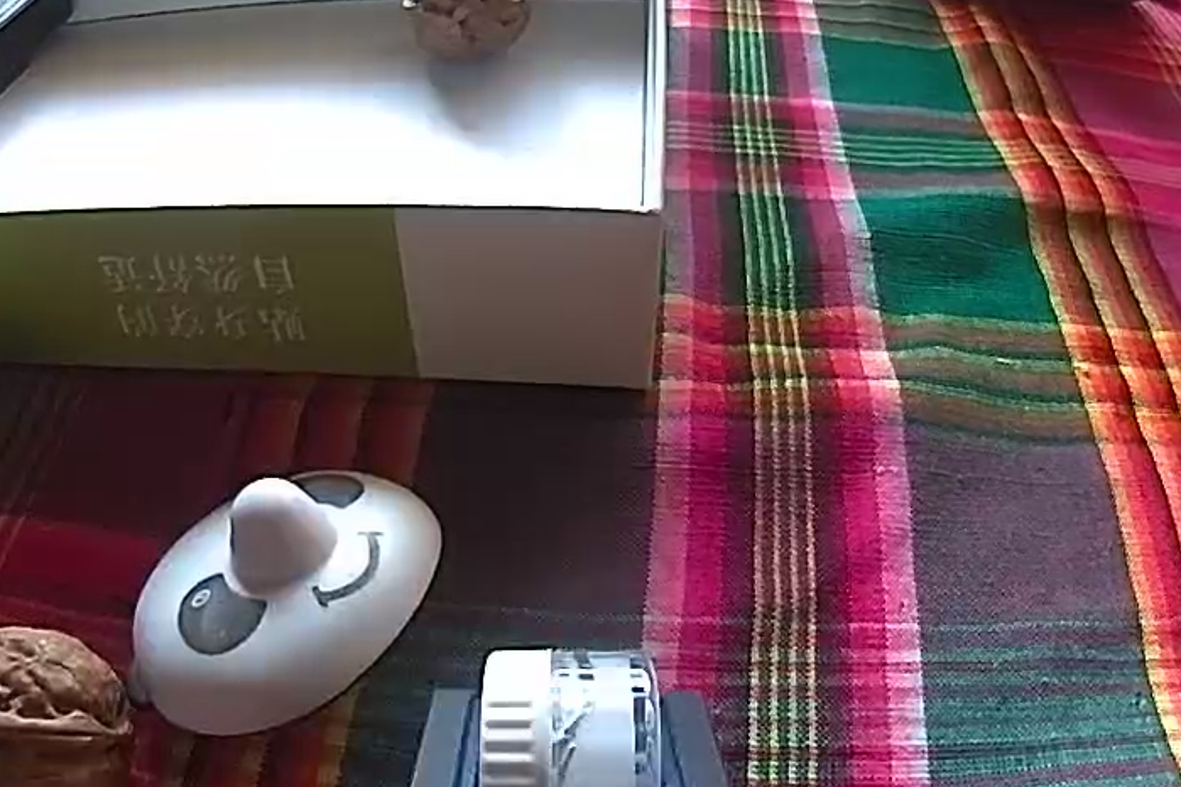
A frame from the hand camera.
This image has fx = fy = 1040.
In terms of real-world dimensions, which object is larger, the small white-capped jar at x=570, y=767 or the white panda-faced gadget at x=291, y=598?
The white panda-faced gadget.

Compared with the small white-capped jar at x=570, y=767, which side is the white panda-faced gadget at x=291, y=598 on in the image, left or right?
Left.

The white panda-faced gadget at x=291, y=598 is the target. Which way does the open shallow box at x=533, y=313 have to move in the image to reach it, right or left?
Left.

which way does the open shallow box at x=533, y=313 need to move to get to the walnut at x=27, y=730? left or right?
Left.

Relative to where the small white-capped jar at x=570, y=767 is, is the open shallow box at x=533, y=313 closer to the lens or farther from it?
Farther.

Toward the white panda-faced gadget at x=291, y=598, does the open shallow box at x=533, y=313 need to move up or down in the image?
Down.

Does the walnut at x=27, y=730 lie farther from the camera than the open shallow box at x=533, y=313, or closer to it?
Closer.

